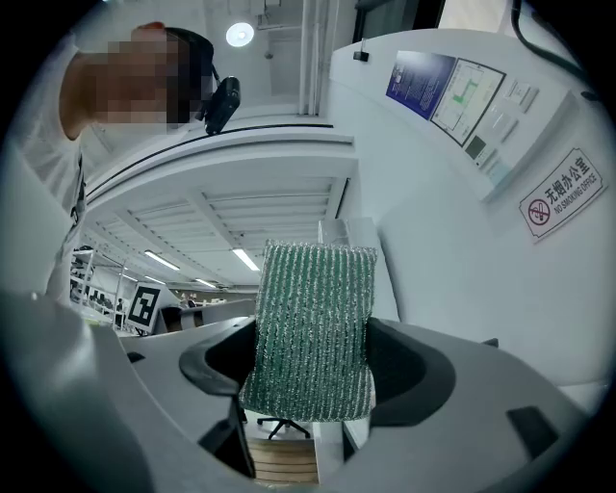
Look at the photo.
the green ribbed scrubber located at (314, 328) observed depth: 8 cm
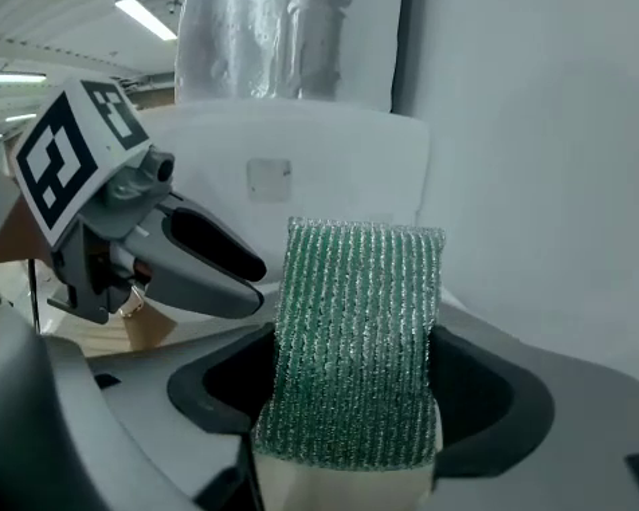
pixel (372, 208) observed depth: 31 cm
